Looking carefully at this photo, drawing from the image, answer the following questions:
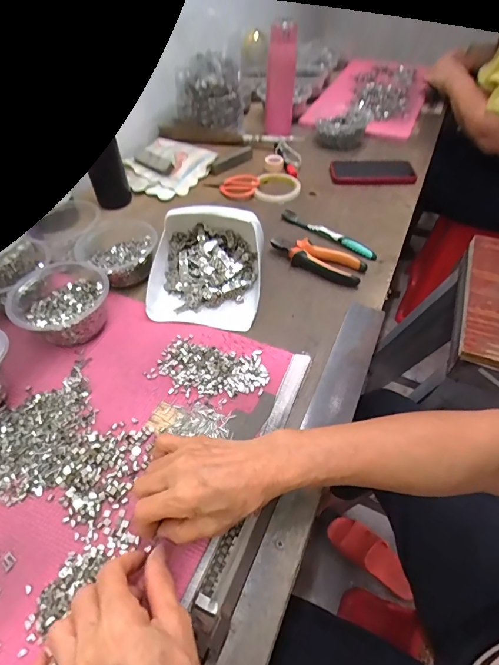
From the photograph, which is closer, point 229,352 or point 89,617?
point 89,617

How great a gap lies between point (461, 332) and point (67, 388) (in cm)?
54.7

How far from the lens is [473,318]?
0.557 m

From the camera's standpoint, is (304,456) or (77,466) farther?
(77,466)

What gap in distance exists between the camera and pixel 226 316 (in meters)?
0.524

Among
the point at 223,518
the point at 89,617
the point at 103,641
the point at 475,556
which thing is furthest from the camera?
the point at 475,556

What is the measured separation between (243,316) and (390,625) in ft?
1.941

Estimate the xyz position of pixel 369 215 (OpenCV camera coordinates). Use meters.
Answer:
(0.224, -0.219, 0.696)

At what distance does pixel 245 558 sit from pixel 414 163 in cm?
82.8

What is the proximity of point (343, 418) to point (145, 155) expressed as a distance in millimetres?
664

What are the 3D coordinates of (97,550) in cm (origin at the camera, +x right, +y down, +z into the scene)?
(-13.3, 19.0, 32.5)

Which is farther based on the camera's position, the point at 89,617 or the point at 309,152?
the point at 309,152

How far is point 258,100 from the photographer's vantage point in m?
0.965

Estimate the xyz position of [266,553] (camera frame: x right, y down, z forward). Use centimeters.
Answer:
(1.5, 19.9, 33.6)

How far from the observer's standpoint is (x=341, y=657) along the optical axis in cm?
45.9

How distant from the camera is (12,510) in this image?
13.77 inches

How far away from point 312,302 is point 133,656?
1.405 feet

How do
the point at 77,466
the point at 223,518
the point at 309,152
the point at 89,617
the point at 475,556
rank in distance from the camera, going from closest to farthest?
1. the point at 89,617
2. the point at 223,518
3. the point at 77,466
4. the point at 475,556
5. the point at 309,152

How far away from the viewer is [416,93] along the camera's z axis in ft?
3.411

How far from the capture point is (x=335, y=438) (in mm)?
325

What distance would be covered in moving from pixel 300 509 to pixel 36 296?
0.422m

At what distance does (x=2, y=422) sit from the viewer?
39.9 cm

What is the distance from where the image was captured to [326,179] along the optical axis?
75.9 cm
